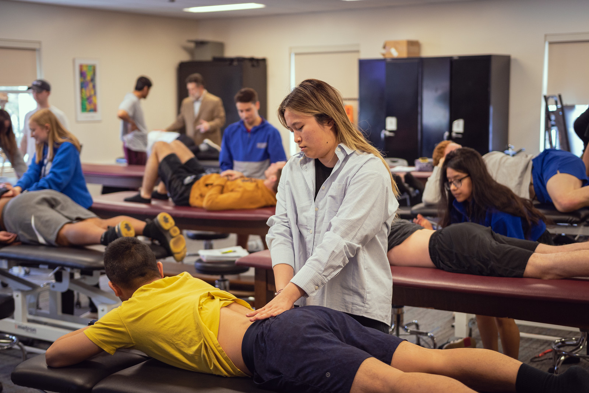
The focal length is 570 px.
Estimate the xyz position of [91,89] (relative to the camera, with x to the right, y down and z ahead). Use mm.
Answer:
(-2922, -1542, 8172)

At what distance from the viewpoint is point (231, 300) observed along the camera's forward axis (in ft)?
6.01

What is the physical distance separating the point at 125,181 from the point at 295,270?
3.61m

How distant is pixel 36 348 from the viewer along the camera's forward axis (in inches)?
124

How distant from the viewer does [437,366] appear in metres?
1.55

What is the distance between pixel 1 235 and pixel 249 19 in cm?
681

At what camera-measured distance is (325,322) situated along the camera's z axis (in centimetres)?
161

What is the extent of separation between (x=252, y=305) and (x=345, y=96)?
18.5 feet

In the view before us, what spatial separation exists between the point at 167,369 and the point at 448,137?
620 cm

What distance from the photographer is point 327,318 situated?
1624 millimetres

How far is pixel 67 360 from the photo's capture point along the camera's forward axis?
1.82m

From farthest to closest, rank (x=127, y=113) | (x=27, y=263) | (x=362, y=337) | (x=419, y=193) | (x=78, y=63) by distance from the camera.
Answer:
(x=78, y=63) → (x=127, y=113) → (x=419, y=193) → (x=27, y=263) → (x=362, y=337)

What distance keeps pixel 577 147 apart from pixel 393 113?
230cm

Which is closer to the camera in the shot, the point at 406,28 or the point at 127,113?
the point at 127,113

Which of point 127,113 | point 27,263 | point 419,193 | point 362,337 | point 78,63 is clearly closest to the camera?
point 362,337

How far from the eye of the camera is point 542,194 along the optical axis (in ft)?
11.9

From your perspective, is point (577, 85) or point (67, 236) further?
point (577, 85)

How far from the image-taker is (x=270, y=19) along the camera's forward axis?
905 cm

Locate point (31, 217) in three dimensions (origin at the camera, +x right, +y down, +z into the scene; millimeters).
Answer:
(-1497, 119, 3232)

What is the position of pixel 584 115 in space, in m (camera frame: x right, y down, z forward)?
(1.96, -0.55, 3.83)

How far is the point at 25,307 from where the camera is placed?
317 centimetres

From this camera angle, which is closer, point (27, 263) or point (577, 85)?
point (27, 263)

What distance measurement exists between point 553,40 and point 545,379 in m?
6.66
